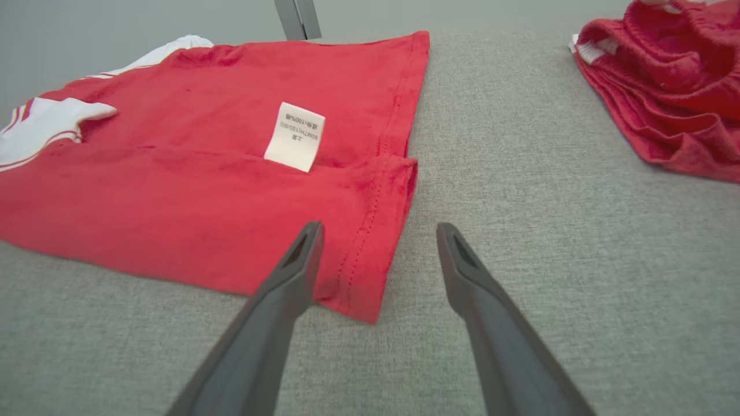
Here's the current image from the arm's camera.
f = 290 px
The white label at [291, 151] measures 1 in across.
Judging by eye, the garment at [160, 201] is 6 in from the camera.
From where the picture was taken, the white label at [291, 151] is about 6 in away.
